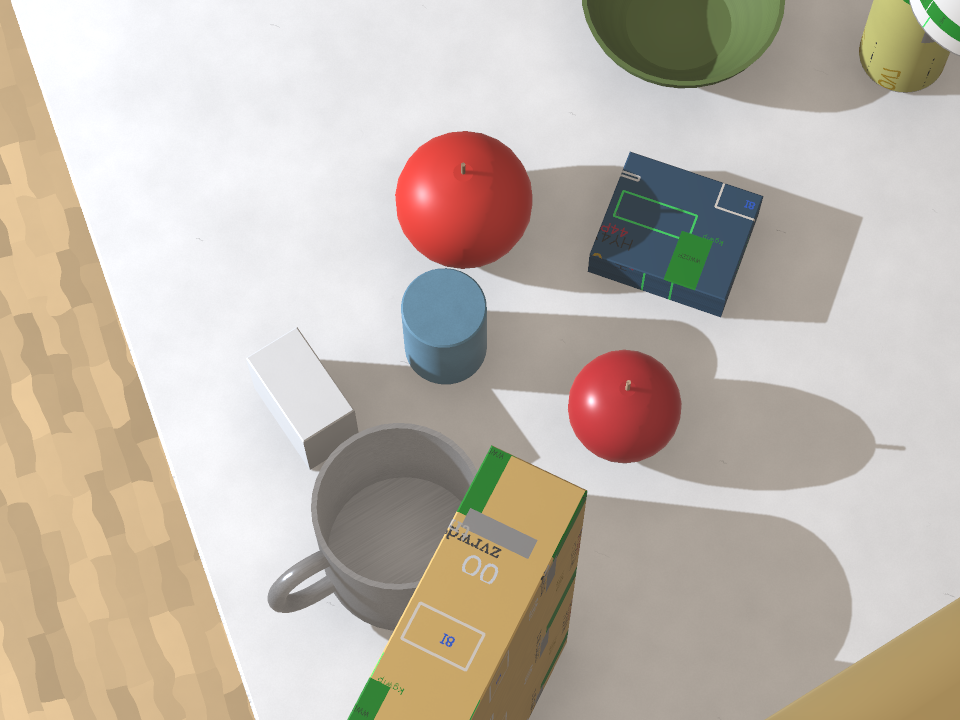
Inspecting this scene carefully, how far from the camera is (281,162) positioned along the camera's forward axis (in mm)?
1340

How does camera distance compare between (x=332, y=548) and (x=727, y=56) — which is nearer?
(x=332, y=548)

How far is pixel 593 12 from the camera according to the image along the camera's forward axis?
1346 mm

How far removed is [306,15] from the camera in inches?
54.18

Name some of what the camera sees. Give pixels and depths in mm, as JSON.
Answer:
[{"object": "cylinder", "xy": [444, 325], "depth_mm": 1237}, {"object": "mug", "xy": [378, 521], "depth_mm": 1256}]

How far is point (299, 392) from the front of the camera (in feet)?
4.050

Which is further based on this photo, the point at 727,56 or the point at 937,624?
the point at 727,56

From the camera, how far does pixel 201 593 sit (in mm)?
1970

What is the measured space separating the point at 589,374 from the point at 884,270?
0.665 ft

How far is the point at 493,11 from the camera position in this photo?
1.377 meters

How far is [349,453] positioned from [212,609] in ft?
2.643

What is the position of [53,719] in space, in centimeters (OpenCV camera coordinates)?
(-37.0, 31.2, 193.0)

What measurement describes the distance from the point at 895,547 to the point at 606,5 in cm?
37.4

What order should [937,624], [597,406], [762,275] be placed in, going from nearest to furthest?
[937,624] < [597,406] < [762,275]

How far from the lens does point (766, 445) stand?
50.21 inches

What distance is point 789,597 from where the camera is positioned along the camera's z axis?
1244mm

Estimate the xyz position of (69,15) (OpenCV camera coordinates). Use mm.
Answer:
(-254, -213, 1377)

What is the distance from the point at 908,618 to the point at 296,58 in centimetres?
49.7
